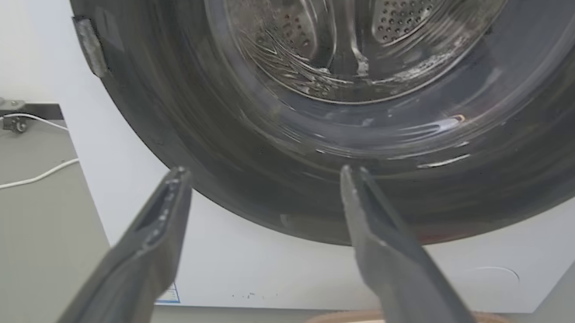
distance from camera to pixel (300, 234) = 42.9 cm
depth to pixel (328, 204) = 40.8 cm
camera-to-pixel (266, 192) distance = 40.3 cm
pixel (1, 71) depth value = 102.9 cm
viewer distance to pixel (279, 148) = 39.1 cm
